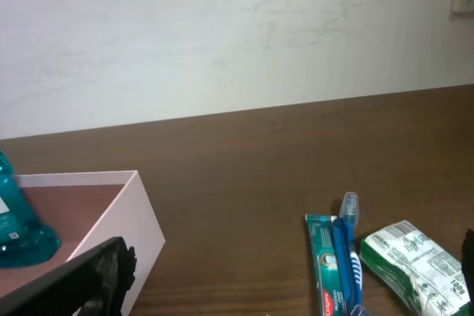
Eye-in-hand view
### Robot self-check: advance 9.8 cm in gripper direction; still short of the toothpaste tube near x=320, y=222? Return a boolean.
true

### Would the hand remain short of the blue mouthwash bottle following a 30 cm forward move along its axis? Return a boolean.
false

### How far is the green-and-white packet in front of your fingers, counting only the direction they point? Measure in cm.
12.0 cm

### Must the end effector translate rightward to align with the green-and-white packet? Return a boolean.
true

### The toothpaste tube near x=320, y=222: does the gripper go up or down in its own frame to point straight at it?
down

